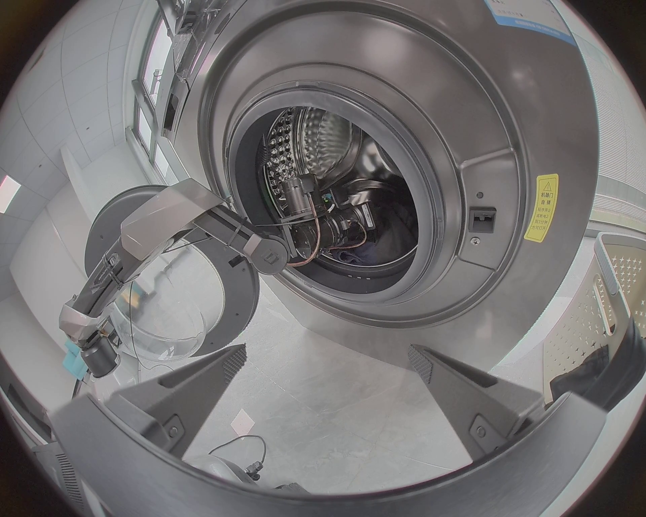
Input: Depth check: which is nearer the camera, the point at (421, 269) or the point at (364, 255)?
Output: The point at (421, 269) is closest.
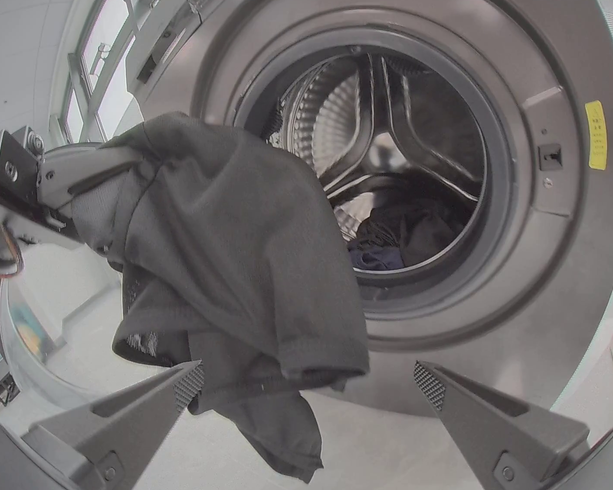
Input: Depth check: which is nearer the camera, the point at (389, 183) or the point at (181, 293)?
Output: The point at (181, 293) is closest.
